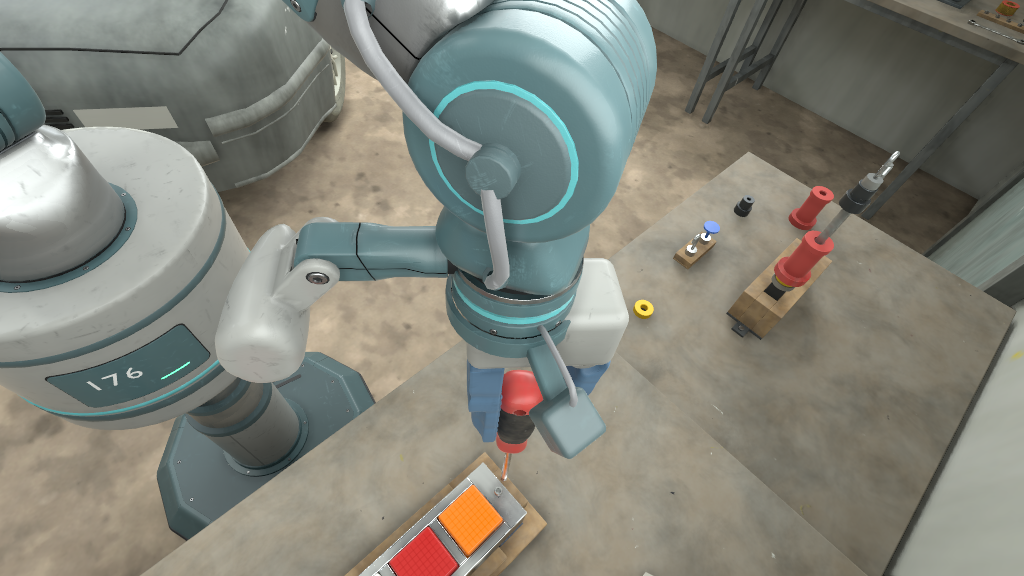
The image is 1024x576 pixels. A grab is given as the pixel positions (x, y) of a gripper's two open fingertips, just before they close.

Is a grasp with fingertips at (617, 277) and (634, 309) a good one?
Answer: No

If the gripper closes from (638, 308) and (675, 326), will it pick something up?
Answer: No

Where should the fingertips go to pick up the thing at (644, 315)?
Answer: [[628, 302], [657, 317]]

